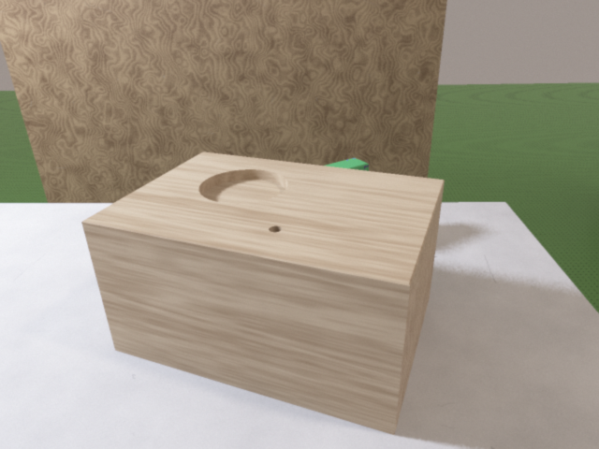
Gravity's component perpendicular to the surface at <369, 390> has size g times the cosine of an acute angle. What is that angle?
90 degrees
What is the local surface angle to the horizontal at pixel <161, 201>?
0 degrees
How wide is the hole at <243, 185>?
4.8 cm
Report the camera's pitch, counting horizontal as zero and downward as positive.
27 degrees
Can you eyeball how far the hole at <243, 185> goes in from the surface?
0.6 cm
